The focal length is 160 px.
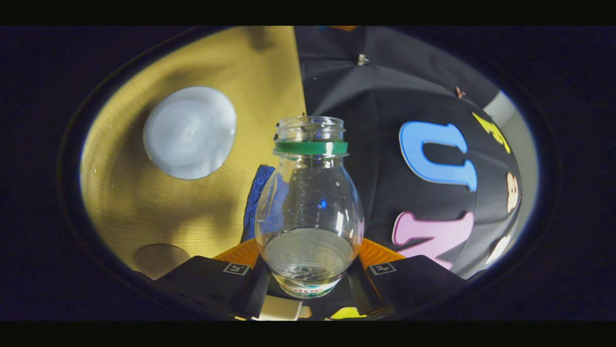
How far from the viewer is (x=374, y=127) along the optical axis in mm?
552

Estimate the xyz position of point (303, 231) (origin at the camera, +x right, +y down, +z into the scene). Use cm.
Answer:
(-0.1, 2.5, 8.0)

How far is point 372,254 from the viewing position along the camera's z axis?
3.84 inches

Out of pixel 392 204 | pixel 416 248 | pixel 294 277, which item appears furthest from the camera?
pixel 392 204

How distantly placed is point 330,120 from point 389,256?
0.106 m

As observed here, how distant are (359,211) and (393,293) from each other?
58 mm

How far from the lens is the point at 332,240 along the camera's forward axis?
3.18 inches

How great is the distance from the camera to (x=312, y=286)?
0.090 m

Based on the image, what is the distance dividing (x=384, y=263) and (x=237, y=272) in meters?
0.087

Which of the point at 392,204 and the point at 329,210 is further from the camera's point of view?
the point at 392,204

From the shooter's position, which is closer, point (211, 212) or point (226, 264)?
point (226, 264)

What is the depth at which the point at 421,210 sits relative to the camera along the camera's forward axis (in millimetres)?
369

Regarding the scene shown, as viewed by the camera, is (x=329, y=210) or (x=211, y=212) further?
(x=211, y=212)

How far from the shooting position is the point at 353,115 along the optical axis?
588mm

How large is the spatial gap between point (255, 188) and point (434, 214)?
482 millimetres

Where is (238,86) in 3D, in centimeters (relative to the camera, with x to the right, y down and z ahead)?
(-9.4, -16.4, 16.7)

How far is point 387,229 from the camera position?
0.393 metres

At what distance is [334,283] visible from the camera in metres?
0.099

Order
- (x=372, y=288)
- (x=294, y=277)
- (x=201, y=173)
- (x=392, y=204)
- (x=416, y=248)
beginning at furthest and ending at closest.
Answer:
1. (x=392, y=204)
2. (x=416, y=248)
3. (x=201, y=173)
4. (x=294, y=277)
5. (x=372, y=288)

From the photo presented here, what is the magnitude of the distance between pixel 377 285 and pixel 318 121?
0.100 meters

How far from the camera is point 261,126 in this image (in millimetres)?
245

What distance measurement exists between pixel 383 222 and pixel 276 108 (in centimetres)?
42.9

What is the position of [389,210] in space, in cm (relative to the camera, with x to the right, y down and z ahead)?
(24.8, 7.2, 41.6)
